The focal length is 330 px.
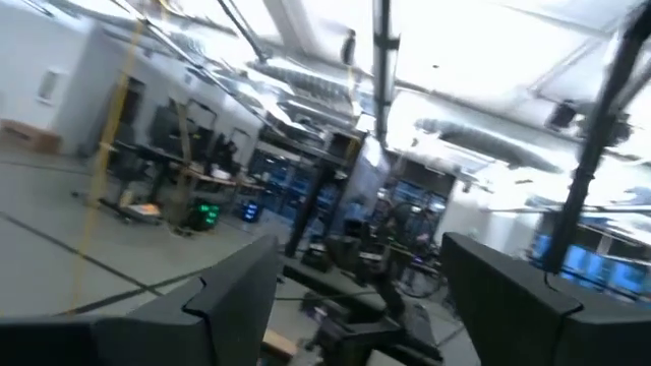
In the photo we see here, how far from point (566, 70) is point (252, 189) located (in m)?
4.108

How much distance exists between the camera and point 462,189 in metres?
4.641

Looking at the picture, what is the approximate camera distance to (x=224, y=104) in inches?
202.53

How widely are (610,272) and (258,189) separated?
4782 mm

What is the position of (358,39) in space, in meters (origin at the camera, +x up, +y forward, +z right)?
(1.666, 3.711, 0.344)

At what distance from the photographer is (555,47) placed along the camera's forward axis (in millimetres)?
2685

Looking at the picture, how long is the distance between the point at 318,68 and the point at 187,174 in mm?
2245

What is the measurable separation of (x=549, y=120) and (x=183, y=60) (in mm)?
4980

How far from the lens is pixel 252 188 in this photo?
5.114 m

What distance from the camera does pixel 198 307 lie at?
0.060 m

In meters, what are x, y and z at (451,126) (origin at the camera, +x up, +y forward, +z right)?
(0.763, 4.187, 1.567)

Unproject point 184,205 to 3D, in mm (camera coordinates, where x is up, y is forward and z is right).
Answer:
(-255, 4294, -1876)

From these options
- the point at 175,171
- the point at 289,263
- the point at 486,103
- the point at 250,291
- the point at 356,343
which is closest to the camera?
the point at 250,291

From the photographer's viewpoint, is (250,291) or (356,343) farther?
(356,343)

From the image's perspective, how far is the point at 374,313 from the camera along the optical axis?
1.152m

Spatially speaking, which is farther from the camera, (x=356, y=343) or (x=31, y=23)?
(x=31, y=23)

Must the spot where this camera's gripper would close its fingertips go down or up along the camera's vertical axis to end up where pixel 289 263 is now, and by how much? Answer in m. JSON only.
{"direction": "down", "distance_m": 0.277}

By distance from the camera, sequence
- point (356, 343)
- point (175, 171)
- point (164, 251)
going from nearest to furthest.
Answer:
point (356, 343)
point (164, 251)
point (175, 171)

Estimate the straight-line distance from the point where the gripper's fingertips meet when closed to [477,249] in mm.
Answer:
37

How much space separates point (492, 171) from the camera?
4622 mm

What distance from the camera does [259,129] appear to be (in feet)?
17.080

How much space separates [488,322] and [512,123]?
14.974 ft

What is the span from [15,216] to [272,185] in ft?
9.673

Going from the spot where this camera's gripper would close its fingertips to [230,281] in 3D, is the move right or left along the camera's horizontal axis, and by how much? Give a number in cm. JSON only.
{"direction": "left", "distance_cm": 3.1}

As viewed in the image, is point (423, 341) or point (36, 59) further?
point (36, 59)

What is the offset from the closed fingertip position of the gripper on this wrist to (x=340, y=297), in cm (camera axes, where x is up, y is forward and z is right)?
(-38.3, 108.1, 3.4)

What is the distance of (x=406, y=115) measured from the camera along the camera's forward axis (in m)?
4.263
